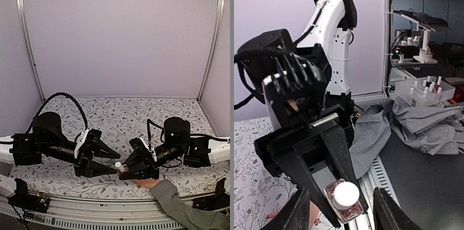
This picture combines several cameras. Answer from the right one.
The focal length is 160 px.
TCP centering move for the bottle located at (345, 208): 0.1 inches right, 0.7 inches down
